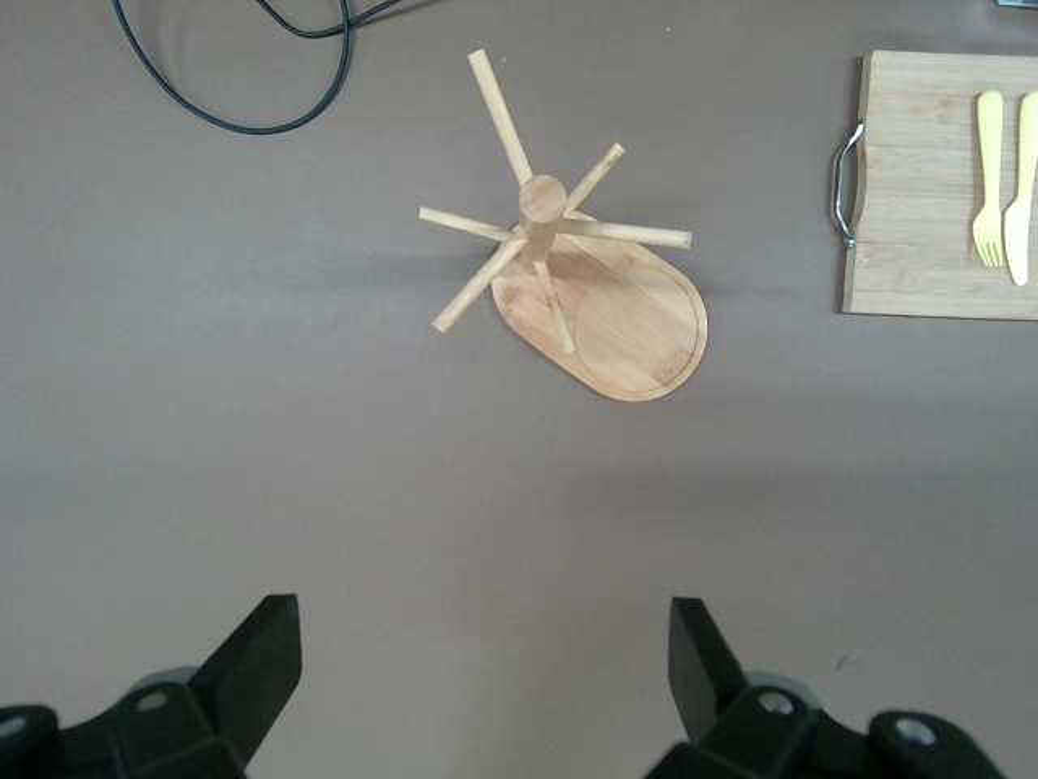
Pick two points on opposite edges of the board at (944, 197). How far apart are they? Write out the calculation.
True size ~ 23.8 cm
Opposite edges: (940, 315), (951, 54)
Size in the image = sqrt((951 - 940)**2 + (315 - 54)**2) = 261 px
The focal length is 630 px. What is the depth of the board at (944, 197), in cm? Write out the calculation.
Distance = focal length * true size / size in the image = 630 * 23.8 / 261 = 57.4 cm
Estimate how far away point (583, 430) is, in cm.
61.9
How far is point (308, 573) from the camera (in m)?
0.629
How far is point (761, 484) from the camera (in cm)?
62.7
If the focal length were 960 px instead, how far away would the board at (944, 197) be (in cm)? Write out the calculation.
Distance = focal length * true size / size in the image = 960 * 23.8 / 261 = 87.5 cm
